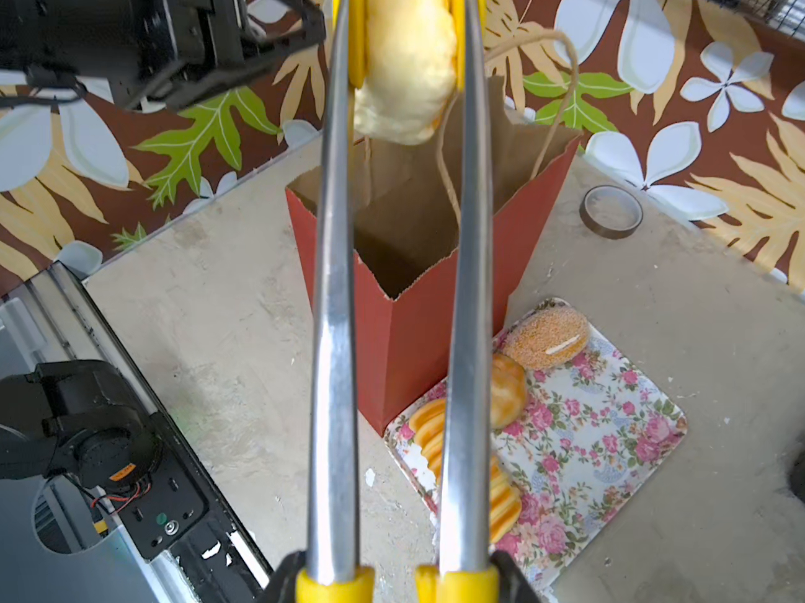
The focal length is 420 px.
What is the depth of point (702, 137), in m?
0.581
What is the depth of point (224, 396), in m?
0.496
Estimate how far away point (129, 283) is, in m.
0.565
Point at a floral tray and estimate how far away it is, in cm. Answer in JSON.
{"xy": [600, 427], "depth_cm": 48.3}
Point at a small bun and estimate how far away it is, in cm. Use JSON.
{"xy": [550, 336], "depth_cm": 48.1}
